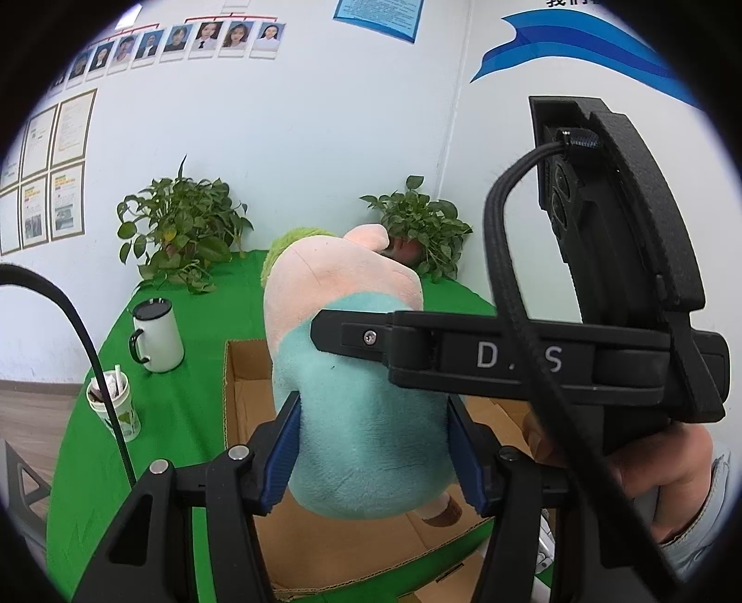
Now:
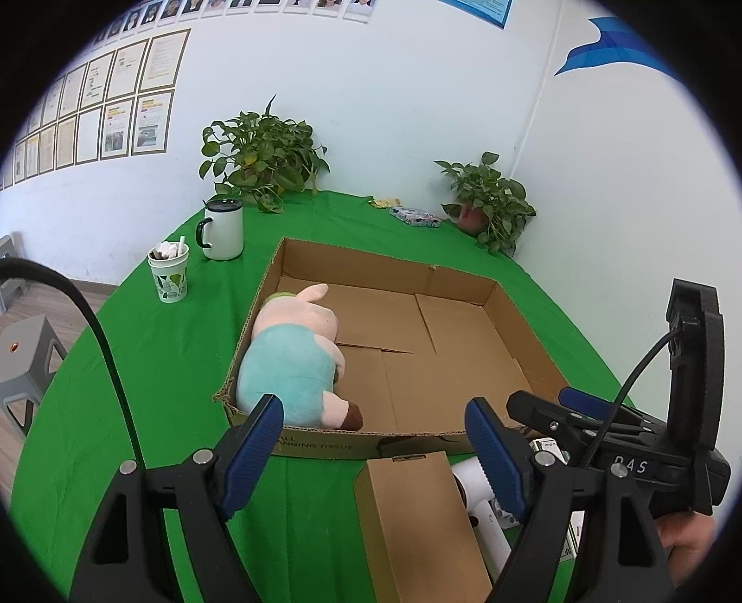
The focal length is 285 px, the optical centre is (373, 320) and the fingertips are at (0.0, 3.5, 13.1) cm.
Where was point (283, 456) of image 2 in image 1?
[319, 594]
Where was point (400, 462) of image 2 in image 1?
[443, 580]
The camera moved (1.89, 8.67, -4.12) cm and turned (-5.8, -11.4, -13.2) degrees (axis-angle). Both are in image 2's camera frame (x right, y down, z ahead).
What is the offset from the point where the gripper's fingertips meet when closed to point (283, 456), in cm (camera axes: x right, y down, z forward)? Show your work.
Same point in image 1: (319, 594)
Lens distortion: too large to triangulate
Depth ≈ 24.3 cm
Right of the camera ≈ -8.8 cm
Down from the camera ≈ 13.2 cm
Offset = (right, down, depth) - fingertips = (-8.8, 13.2, 24.3) - (0.0, 3.5, 13.1) = (-8.8, 9.7, 11.2) cm
Between the fingers? no
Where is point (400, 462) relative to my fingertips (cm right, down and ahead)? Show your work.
Same point in image 1: (443, 580)
Lens distortion: too large to triangulate
Depth ≈ 23.0 cm
Right of the camera ≈ 2.4 cm
Down from the camera ≈ 12.7 cm
Offset = (right, down, depth) - fingertips = (2.4, 12.7, 23.0) - (0.0, 3.5, 13.1) = (2.4, 9.2, 9.9) cm
Between the fingers? no
